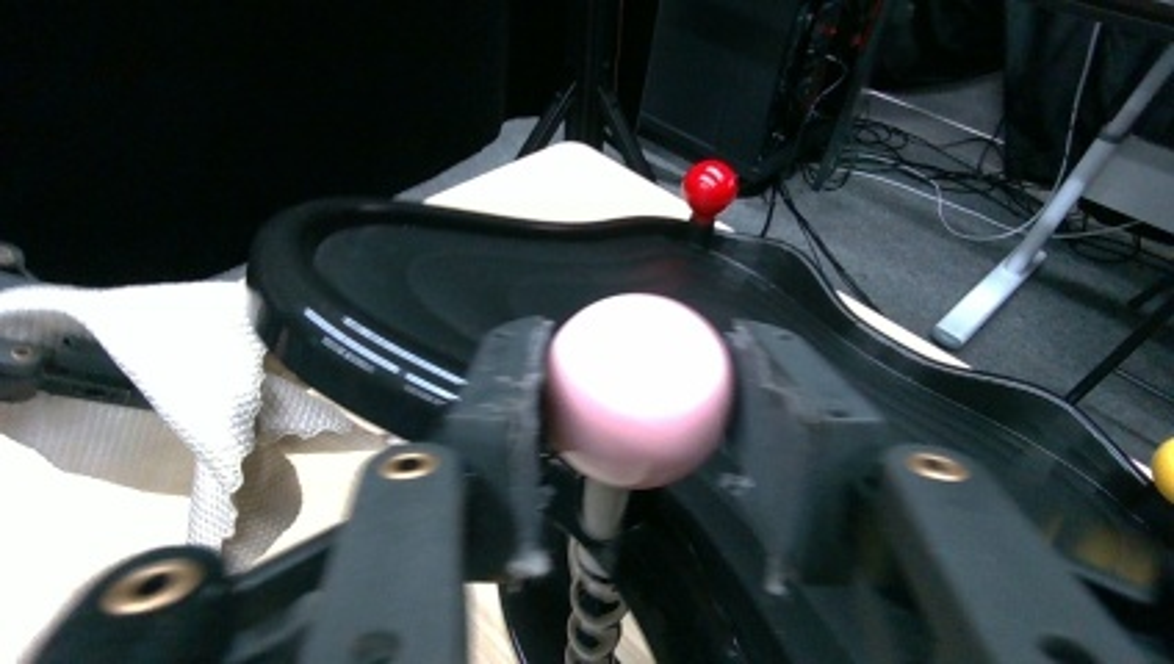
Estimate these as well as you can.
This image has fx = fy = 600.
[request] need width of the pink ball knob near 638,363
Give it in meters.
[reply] 0.027 meters
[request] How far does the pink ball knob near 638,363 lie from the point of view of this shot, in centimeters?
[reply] 8.9 centimeters
